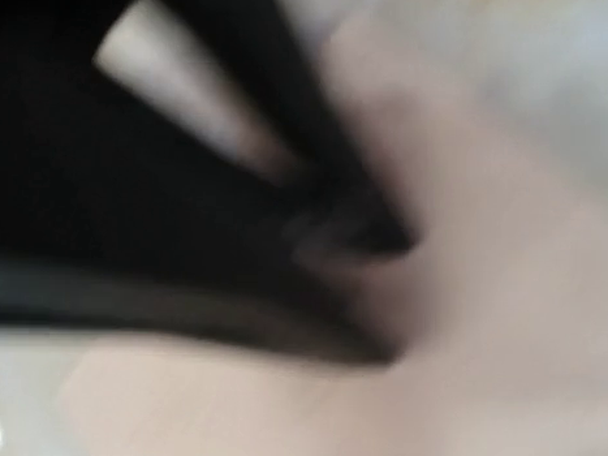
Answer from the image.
Looking at this photo, what's the depth of the spot at pixel (445, 295)? 111 millimetres.
the spot at pixel (37, 401) further than 100 millimetres from cam
Reply YES or NO. YES.
Say whether the spot at pixel (505, 210) is located less than 56 millimetres from the camera that shot this. Reply YES or NO. NO.
Is it the case that the spot at pixel (189, 429) is closer to the camera than the spot at pixel (339, 353)? Reply YES or NO. NO.
Is the spot at pixel (126, 386) less than 200 millimetres out from the lens? Reply YES or NO. YES.
The spot at pixel (126, 386) to the spot at pixel (37, 401), how far? 33 millimetres.
